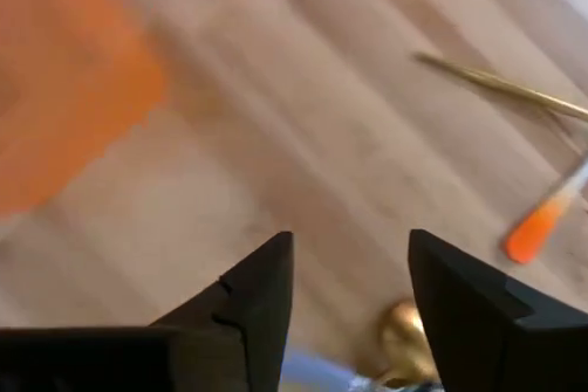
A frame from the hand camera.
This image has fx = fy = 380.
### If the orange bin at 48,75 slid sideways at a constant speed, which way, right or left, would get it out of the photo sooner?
Left

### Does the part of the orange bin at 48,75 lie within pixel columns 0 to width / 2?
Yes

